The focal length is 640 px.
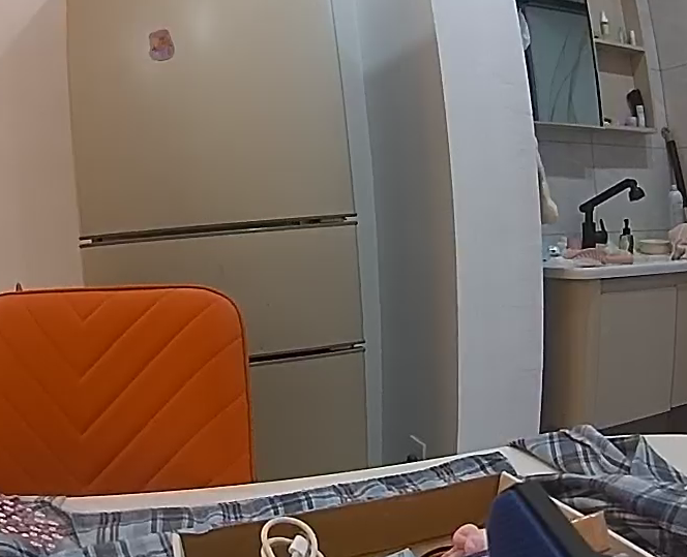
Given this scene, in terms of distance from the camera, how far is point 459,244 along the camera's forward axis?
4.517 feet

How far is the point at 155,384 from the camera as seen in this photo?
58.9 cm

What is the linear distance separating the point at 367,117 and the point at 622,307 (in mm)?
859

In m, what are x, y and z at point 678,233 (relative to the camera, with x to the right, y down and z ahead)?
(1.074, -0.147, 1.818)

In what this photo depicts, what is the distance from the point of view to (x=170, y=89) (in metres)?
1.09

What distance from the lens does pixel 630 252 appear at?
197.0cm

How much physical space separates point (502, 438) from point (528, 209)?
53.2 centimetres

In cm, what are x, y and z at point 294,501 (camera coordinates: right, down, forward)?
(-3.6, 18.1, 49.3)

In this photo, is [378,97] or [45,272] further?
[378,97]

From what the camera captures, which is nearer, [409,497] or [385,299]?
[409,497]

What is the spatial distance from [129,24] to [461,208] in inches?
30.78

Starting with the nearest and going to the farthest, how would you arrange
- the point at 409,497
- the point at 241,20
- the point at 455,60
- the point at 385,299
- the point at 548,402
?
the point at 409,497, the point at 241,20, the point at 455,60, the point at 548,402, the point at 385,299

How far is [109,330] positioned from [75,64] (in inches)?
25.96

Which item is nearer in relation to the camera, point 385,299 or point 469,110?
point 469,110

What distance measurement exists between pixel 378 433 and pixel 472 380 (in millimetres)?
515

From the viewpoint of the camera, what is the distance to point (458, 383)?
4.598ft

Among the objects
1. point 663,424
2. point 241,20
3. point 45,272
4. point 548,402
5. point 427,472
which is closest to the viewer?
point 427,472

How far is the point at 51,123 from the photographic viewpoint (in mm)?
1474

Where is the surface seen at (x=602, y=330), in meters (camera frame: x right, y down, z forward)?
(0.659, 0.122, 1.506)

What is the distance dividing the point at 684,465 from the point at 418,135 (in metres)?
1.11

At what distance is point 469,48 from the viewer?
136.5cm

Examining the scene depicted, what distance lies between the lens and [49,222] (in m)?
1.49

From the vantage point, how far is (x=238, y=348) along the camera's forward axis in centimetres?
59.2
